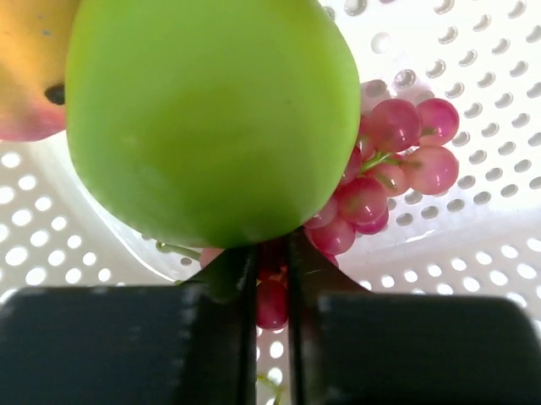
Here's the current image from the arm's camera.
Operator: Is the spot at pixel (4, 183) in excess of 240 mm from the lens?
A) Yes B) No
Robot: B
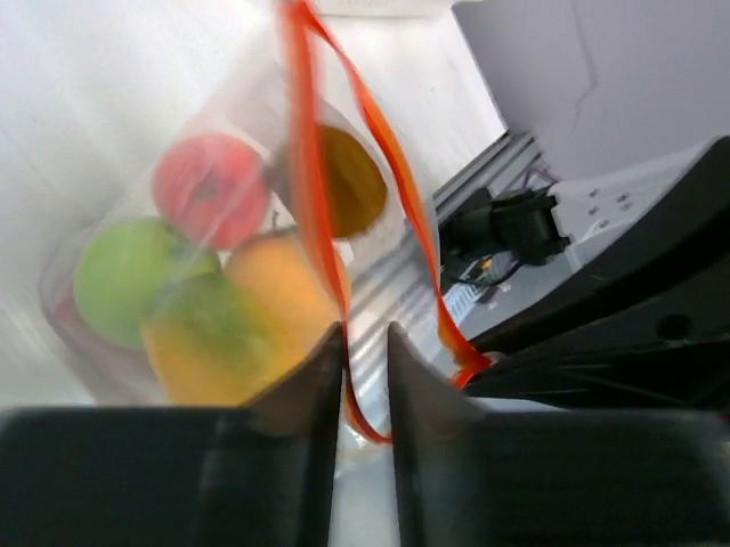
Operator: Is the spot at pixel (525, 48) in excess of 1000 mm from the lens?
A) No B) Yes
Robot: A
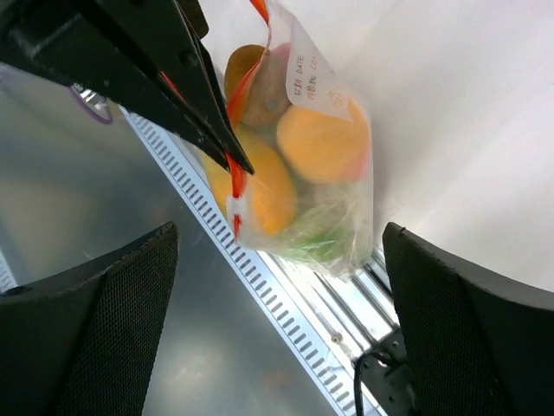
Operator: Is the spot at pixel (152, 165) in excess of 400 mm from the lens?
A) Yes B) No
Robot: A
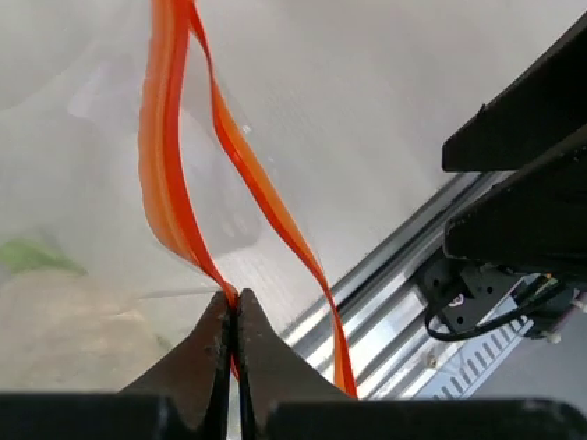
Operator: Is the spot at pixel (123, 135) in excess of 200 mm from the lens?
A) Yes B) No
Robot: A
